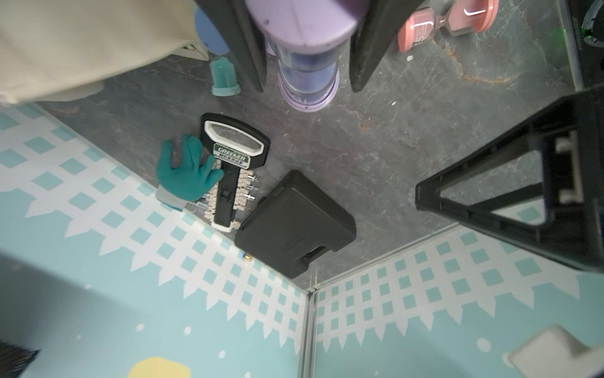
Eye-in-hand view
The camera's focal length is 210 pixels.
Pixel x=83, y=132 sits 44 centimetres from the camera.
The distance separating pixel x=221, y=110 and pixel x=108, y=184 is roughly 33 centimetres.
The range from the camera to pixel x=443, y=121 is 35 centimetres.
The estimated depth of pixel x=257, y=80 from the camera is 8 centimetres.
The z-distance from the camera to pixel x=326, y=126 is 38 centimetres.
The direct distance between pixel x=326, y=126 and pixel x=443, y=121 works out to 19 centimetres.
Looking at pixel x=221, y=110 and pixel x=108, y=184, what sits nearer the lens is pixel x=221, y=110.
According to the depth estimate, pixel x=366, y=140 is 39 centimetres from the camera.
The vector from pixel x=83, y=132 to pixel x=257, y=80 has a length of 58 centimetres.
